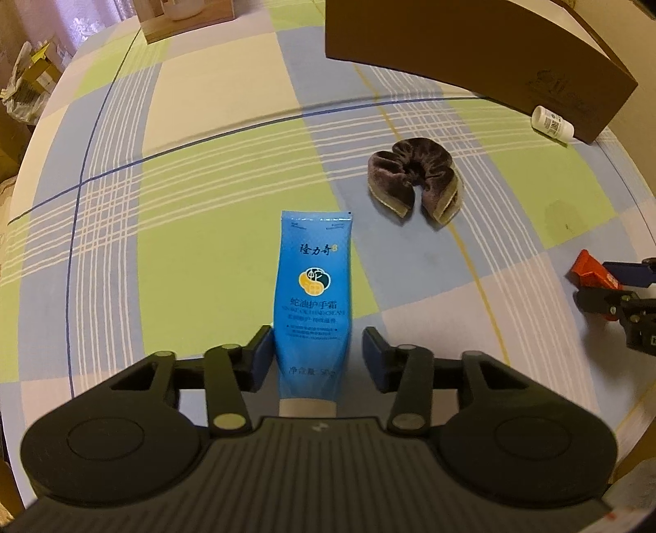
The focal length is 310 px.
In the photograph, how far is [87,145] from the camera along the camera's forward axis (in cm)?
23.4

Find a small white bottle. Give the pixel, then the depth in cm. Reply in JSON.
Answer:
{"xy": [551, 122], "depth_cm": 22.6}

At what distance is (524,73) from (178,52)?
1.309 ft

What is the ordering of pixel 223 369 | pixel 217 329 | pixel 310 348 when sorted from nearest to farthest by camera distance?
1. pixel 223 369
2. pixel 310 348
3. pixel 217 329

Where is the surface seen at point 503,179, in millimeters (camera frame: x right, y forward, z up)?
(154, 218, 68)

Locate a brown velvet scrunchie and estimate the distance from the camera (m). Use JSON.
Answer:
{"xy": [414, 180], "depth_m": 0.195}

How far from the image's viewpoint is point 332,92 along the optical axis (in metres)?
0.252

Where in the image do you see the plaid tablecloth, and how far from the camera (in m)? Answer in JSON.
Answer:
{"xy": [197, 254], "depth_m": 0.192}

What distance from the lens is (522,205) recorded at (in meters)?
0.208

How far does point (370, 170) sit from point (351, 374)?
0.410 feet

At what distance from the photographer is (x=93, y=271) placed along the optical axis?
0.608 ft

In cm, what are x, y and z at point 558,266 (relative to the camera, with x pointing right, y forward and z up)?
(18.6, 18.6, -0.5)

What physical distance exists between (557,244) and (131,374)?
0.281 meters

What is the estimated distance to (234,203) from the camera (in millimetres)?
207

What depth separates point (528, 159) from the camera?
0.753 ft

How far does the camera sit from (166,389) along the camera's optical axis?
0.071 meters

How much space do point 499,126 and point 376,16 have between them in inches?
6.27

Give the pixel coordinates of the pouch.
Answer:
(591, 272)

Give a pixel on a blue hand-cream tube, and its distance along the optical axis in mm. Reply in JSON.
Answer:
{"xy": [313, 295], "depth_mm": 157}

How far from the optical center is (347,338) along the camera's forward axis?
15.3 cm

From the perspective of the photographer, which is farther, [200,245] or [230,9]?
[230,9]

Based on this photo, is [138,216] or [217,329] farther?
[138,216]

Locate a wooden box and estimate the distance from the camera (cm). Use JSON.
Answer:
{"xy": [185, 23], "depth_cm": 30.0}
